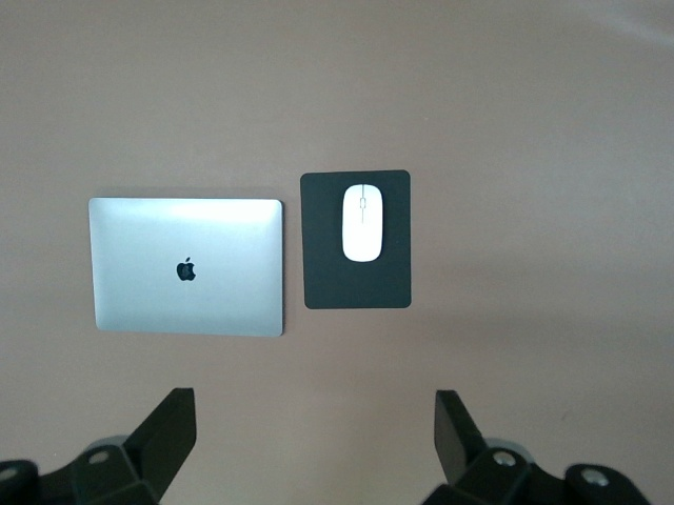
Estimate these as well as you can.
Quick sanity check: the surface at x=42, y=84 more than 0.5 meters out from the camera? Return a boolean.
True
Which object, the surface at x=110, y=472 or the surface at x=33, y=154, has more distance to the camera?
It's the surface at x=33, y=154.
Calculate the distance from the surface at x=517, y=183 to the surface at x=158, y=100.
Somewhere around 0.553 meters.
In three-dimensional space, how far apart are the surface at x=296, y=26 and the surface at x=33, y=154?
Roughly 0.454 meters in a straight line.
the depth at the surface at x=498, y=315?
0.624 meters or so.
